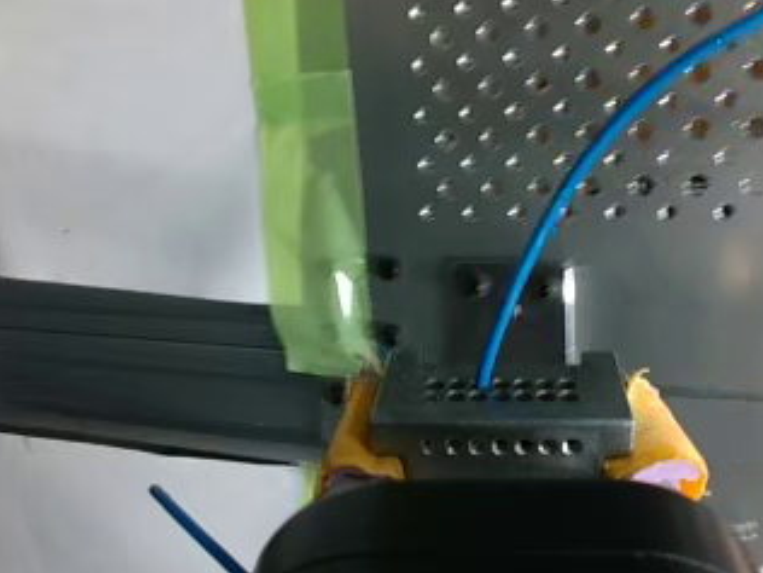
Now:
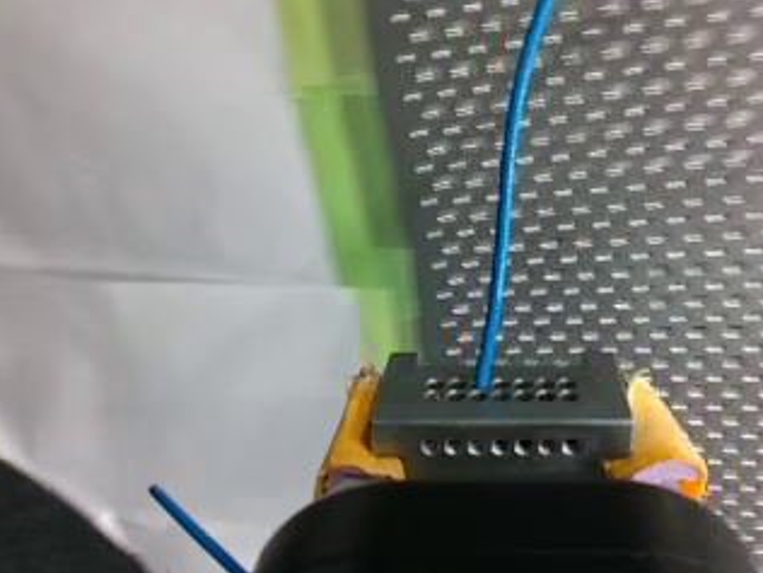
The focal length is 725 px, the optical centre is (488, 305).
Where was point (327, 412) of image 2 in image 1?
out of view
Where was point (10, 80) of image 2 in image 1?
[37, 517]
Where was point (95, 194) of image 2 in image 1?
out of view
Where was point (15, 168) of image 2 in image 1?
out of view
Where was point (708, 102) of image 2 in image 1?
out of view
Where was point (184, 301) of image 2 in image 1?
out of view
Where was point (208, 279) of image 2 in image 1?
out of view
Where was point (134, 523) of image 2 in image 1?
out of view
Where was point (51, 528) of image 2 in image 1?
out of view
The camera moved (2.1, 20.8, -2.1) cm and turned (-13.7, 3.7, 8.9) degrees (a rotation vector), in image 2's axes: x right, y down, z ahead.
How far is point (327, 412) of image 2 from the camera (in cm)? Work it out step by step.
Same point in image 1: out of view, so can't triangulate
Depth: about 52.0 cm
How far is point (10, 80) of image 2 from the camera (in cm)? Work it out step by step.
Same point in image 1: (37, 517)
Lens distortion: small
With the camera's turn undone = (37, 517) rotated by (13.7, -3.7, -8.9) degrees = (20, 412)
Disparity in y = 412 - 80 = 332 px
Pixels from centre = 412 - 305 = 107 px
Depth = (focal length * move down - pixels from centre * move ahead) / disparity = (725 * 20.8 - 107 * (-2.1)) / 332 = (15080 - (-224.7)) / 332 = 15304.7 / 332 = 46.1 cm
